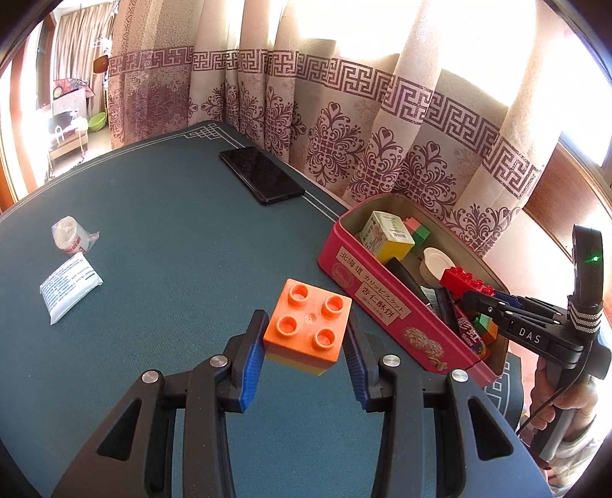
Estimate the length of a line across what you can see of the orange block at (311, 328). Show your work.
True size ≈ 3.0 cm
Edge pixels: (272, 316), (343, 339)
Size in the image = √((343 - 272)² + (339 - 316)²) = 75 px
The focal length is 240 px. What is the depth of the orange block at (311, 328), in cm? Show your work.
Distance = focal length × true size / size in the image = 240 × 3.0 / 75 = 9.6 cm
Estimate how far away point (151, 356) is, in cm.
15.6
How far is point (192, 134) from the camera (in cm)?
43.0
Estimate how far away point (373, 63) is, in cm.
22.8
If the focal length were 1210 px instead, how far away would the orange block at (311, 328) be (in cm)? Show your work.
Distance = focal length × true size / size in the image = 1210 × 3.0 / 75 = 48.4 cm
